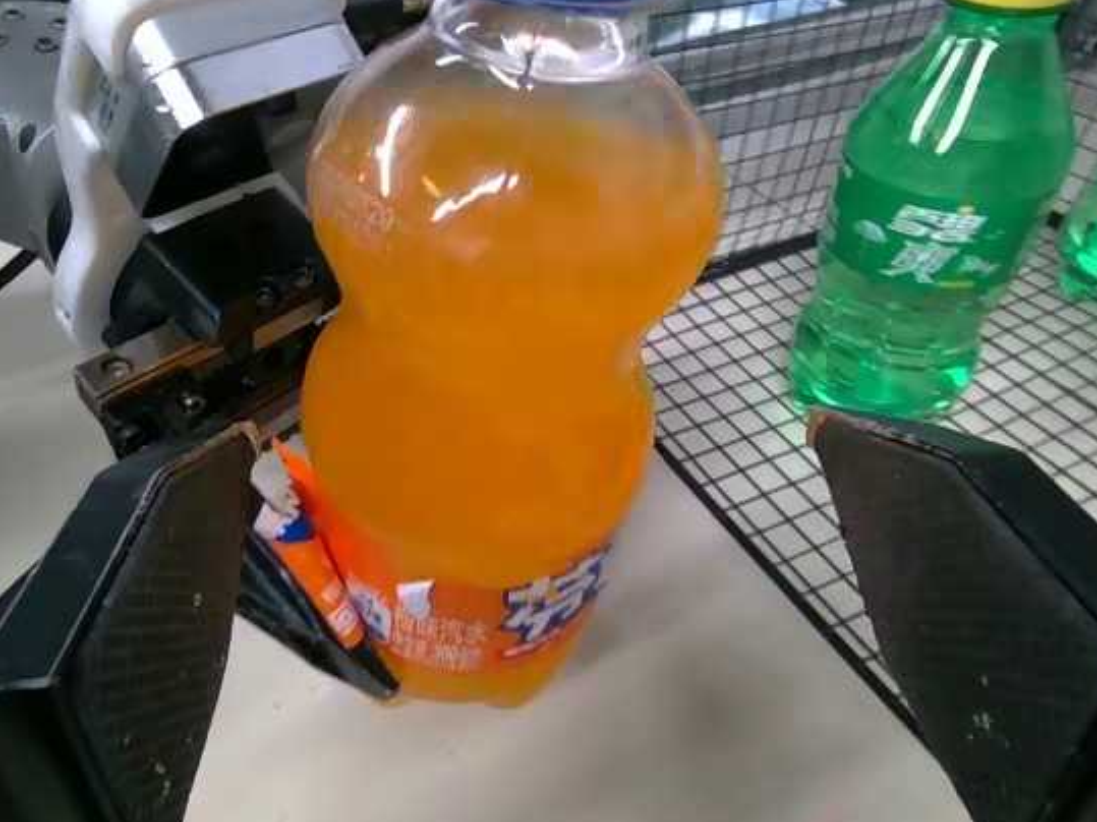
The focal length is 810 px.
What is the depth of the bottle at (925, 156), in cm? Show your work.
True size ≈ 6.0 cm
Endpoints: (854, 123), (1046, 213)
Size in the image = √((1046 − 854)² + (213 − 123)²) = 212 px
Distance = focal length × true size / size in the image = 810 × 6.0 / 212 = 22.9 cm
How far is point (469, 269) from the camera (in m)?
0.097
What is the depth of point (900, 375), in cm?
26.4
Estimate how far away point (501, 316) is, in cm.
10.0
